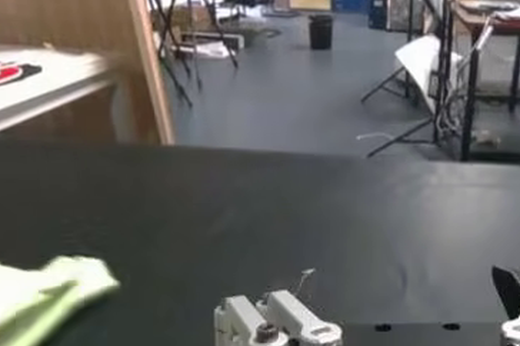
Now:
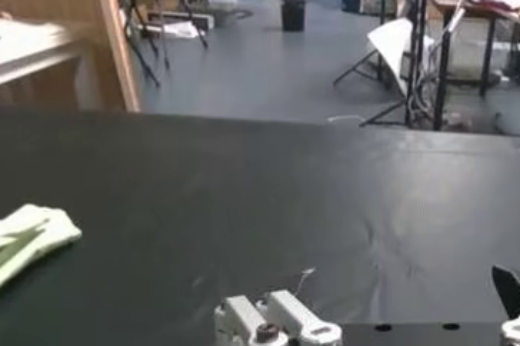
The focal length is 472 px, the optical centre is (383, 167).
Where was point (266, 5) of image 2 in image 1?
[294, 23]
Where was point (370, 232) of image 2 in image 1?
[404, 278]
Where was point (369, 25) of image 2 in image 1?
[396, 41]
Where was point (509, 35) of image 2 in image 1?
out of view
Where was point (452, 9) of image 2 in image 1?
[480, 26]
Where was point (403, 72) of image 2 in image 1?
[431, 90]
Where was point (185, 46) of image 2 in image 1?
[216, 66]
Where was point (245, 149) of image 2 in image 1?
[274, 184]
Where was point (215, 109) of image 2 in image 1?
[244, 128]
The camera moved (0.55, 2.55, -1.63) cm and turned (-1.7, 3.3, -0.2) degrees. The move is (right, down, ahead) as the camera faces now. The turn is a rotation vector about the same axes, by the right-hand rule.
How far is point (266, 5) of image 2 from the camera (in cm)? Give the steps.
Match in image 1: (294, 23)
Lens distortion: small
Without the rotation = (294, 23) rotated by (1.7, -3.3, 0.2) degrees = (265, 5)
Shift in x = 265 - 266 = -1 px, too small to triangulate
Depth ≈ 632.8 cm
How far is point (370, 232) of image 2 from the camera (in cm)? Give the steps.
Match in image 1: (404, 278)
Lens distortion: small
Without the rotation = (404, 278) rotated by (1.7, -3.3, 0.2) degrees = (376, 263)
Shift in y = 263 - 232 = 31 px
Pixels from centre = 263 - 167 = 96 px
Depth = (focal length * move down - pixels from centre * move ahead) / shift = (472 * 2.55 - 96 * (-1.63)) / 31 = (1203.6 - (-156.48)) / 31 = 1360.08 / 31 = 43.9 cm
